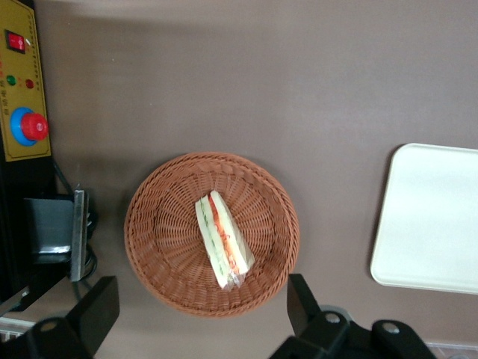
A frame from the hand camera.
### The red stop button @ (33, 125) or the round reddish-brown wicker basket @ (165, 246): which is more compact in the real world?
red stop button

### Imagine someone sliding the red stop button @ (33, 125) over to the round reddish-brown wicker basket @ (165, 246). Right or left, in the image?
right

### Is the red stop button @ (33, 125) found to the left or right of the sandwich @ (231, 258) in this wrist-cam image?
left

